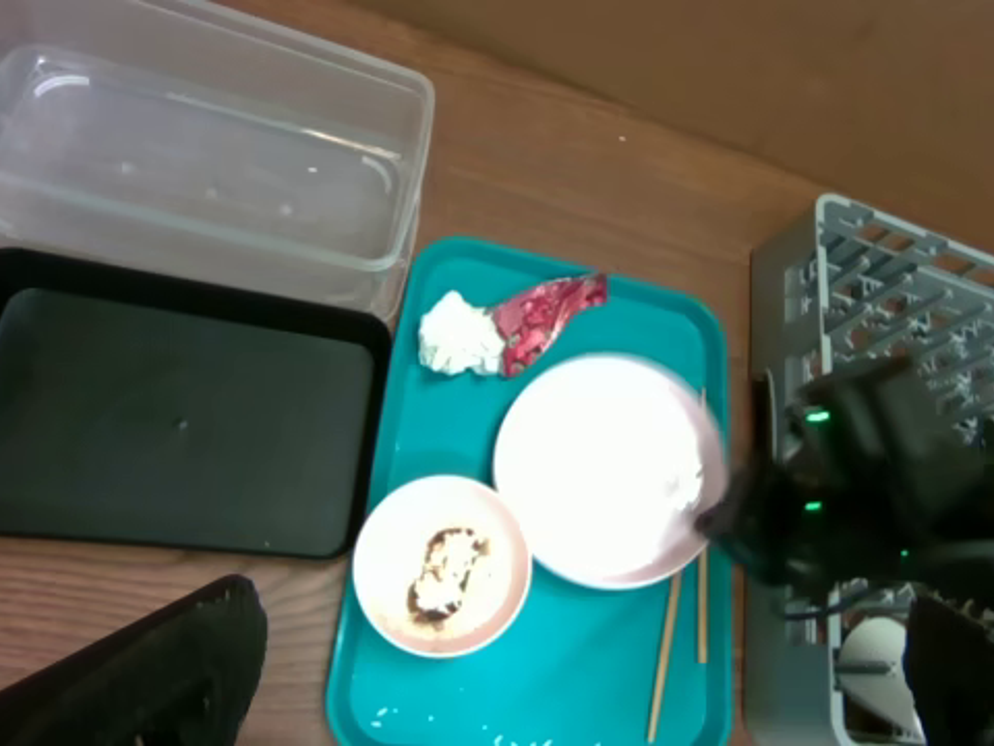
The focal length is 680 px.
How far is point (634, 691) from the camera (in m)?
0.516
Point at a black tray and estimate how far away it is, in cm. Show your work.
Location: (152, 403)
Edge pixels: (143, 542), (163, 275)
Size in the image = sqrt((163 - 143)^2 + (542 - 275)^2) = 268 px
Actual size: about 18.5 cm
Distance from the camera = focal length * actual size / size in the image = 680 * 18.5 / 268 = 46.9 cm
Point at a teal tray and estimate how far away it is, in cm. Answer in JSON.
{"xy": [551, 691], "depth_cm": 49.5}
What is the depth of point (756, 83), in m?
0.696
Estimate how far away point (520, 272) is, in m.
0.611
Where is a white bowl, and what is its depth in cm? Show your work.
Location: (611, 446)
Edge pixels: (553, 367), (674, 572)
Size in the image = sqrt((674 - 553)^2 + (572 - 367)^2) = 238 px
Actual size: about 19.7 cm
Distance from the camera = focal length * actual size / size in the image = 680 * 19.7 / 238 = 56.3 cm
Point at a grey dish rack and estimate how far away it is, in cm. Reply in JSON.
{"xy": [872, 289], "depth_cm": 73.4}
